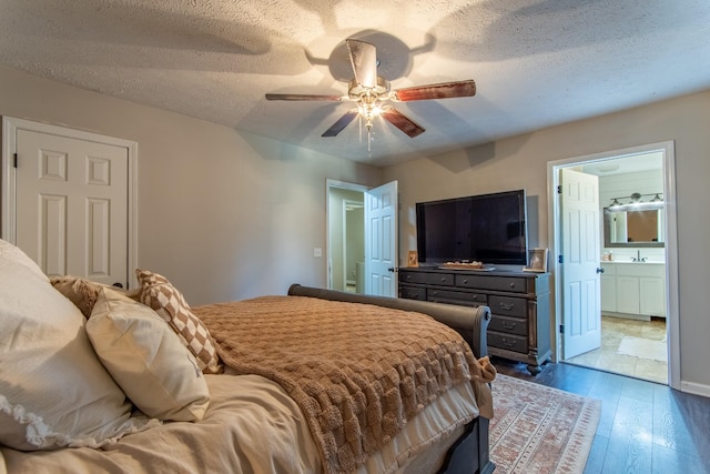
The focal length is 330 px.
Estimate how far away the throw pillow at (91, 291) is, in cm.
105.1
